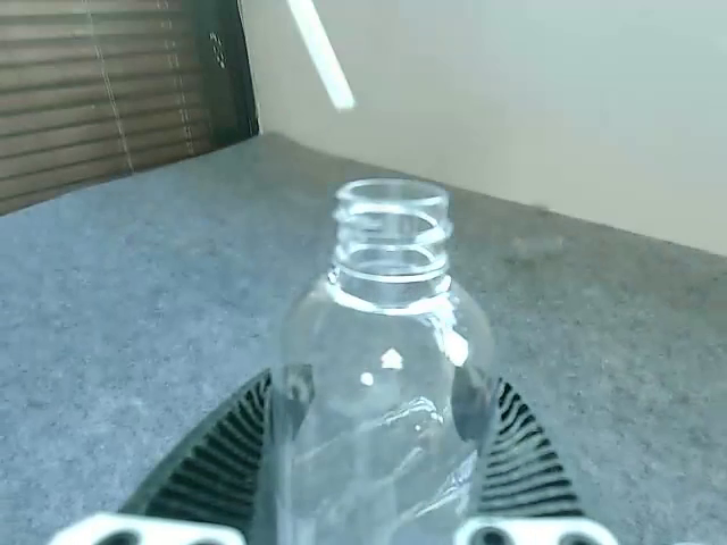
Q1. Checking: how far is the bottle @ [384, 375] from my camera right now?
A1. It's roughly 0.090 meters from the lens.

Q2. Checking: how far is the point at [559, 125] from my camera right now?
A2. It's roughly 0.472 meters from the lens.

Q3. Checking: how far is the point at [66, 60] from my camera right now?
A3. It's roughly 0.625 meters from the lens.

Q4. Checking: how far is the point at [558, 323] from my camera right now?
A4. It's roughly 0.351 meters from the lens.

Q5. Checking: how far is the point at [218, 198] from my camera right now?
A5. It's roughly 0.574 meters from the lens.

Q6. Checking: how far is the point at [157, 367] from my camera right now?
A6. It's roughly 0.334 meters from the lens.

